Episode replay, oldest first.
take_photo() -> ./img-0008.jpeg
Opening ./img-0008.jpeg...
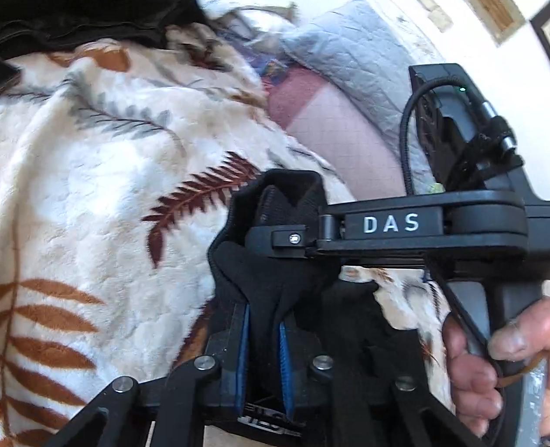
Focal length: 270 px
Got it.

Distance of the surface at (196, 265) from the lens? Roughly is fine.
18 centimetres
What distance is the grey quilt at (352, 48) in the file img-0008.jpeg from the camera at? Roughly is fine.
55 centimetres
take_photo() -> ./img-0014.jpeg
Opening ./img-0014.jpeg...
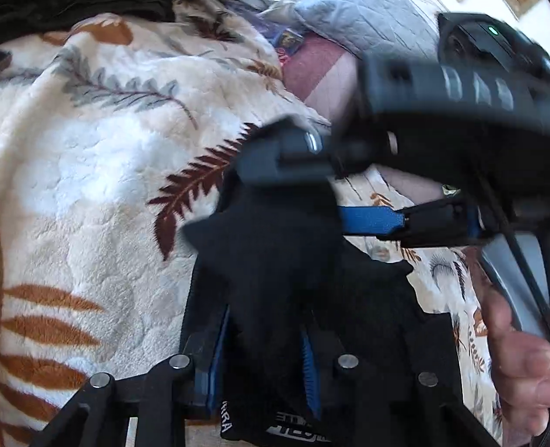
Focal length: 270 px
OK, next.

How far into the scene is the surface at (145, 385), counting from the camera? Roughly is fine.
6 centimetres
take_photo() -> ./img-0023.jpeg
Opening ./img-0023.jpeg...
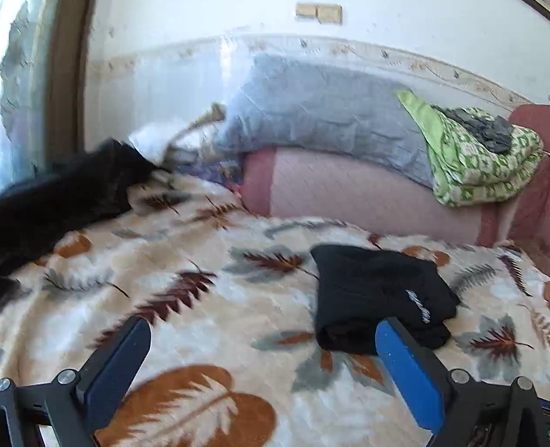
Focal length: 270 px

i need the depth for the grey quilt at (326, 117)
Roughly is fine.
63 centimetres
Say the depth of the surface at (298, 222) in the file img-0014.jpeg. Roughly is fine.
13 centimetres
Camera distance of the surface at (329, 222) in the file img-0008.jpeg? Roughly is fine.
10 centimetres
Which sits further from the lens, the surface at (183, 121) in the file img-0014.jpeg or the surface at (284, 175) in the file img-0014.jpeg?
The surface at (183, 121) in the file img-0014.jpeg
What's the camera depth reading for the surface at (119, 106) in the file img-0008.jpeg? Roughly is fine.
22 centimetres
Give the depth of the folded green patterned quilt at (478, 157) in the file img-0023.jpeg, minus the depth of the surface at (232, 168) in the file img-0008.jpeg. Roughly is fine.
19 centimetres
